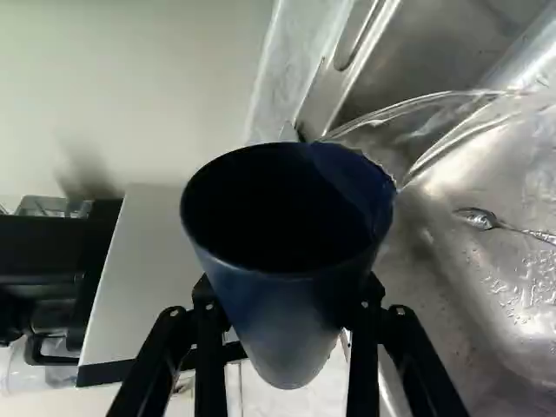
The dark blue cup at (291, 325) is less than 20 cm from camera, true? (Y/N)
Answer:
Y
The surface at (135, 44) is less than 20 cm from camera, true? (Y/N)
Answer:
N
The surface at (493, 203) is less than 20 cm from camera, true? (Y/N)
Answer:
N
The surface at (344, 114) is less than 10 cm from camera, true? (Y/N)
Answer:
N
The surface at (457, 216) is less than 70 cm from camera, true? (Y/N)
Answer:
Y
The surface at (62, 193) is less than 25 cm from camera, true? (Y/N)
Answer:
N
